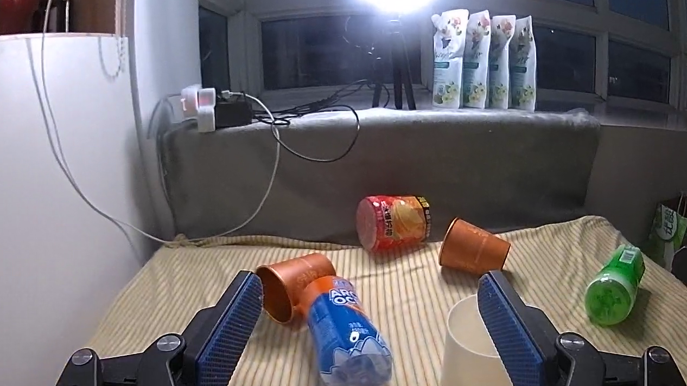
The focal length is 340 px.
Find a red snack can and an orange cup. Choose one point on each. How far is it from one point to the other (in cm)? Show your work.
Red snack can: at (387, 222), depth ≈ 48.1 cm
Orange cup: at (471, 249), depth ≈ 41.8 cm
Offset in the image plane ≈ 11.2 cm
Depth offset = 48.1 - 41.8 = 6.3 cm
Distance = √(offset in the image plane² + depth offset²) = √(11.2² + 6.3²) = 12.9 cm
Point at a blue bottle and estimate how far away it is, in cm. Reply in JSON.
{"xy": [354, 359], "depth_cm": 24.4}
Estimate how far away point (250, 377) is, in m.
0.277
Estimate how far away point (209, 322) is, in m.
0.084
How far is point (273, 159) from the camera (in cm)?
53.3
